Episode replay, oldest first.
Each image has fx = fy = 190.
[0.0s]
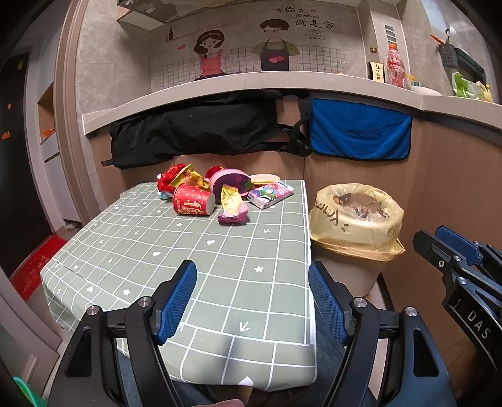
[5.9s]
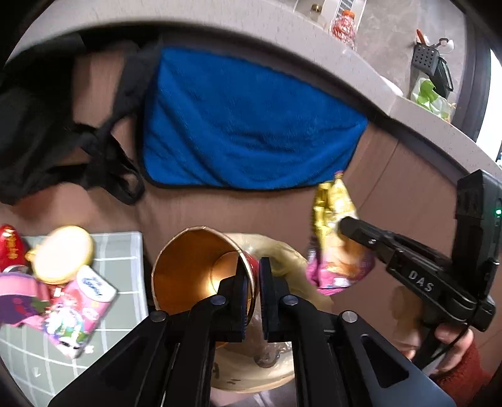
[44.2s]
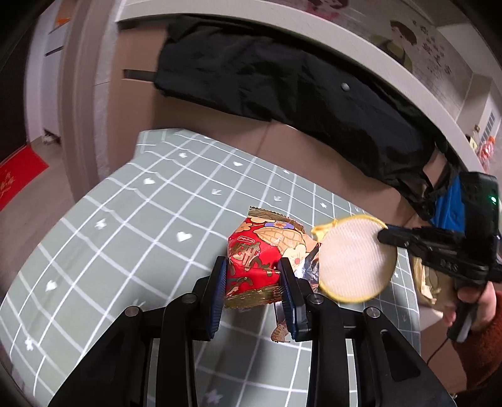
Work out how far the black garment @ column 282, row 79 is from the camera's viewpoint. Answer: About 11.4in
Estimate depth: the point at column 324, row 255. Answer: About 8.6in
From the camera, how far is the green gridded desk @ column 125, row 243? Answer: About 6.9in
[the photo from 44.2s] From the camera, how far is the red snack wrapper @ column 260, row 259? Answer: About 4.6in
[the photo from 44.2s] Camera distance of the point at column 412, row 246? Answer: About 5.9in
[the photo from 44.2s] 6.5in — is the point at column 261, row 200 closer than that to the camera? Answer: Nope
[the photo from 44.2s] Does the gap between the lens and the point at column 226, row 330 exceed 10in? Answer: Nope
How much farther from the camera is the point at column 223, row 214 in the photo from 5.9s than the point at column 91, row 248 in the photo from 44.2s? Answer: 6.2in
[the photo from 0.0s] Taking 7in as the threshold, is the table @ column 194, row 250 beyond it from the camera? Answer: Yep
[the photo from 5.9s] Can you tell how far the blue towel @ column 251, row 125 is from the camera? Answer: About 8.5in
